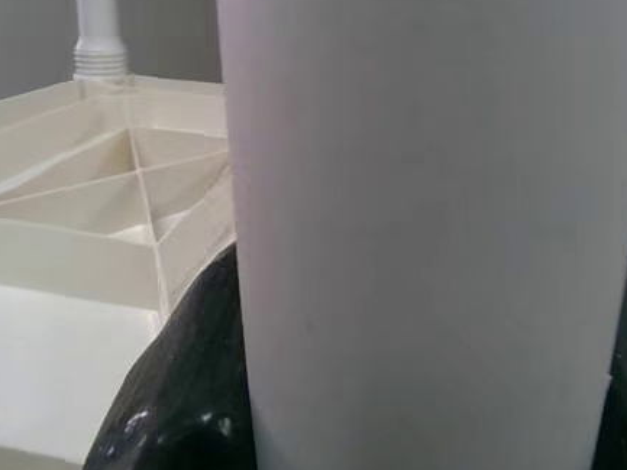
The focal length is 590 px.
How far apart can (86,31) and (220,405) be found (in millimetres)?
528

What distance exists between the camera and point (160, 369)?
0.206 ft

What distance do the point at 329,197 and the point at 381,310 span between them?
0.011 meters

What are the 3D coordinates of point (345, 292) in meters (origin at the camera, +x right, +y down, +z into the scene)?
(0.003, 0.005, 0.053)

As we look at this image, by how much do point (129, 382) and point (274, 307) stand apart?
0.021m

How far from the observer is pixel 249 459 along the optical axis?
60mm

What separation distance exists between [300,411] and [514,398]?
20 mm

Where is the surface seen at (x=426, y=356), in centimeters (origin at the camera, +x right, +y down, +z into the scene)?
(1.0, 1.1, 5.3)

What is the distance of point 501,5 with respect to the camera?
0.047 meters

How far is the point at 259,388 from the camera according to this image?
60 millimetres

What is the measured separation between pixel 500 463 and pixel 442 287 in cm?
1.8

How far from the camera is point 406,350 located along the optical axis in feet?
0.174

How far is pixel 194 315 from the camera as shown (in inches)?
2.67

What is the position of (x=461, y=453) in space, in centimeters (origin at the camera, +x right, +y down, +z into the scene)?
(1.4, 2.0, 5.5)

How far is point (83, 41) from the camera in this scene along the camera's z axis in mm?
510

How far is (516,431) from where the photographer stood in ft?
0.179

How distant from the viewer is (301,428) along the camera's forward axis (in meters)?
0.057
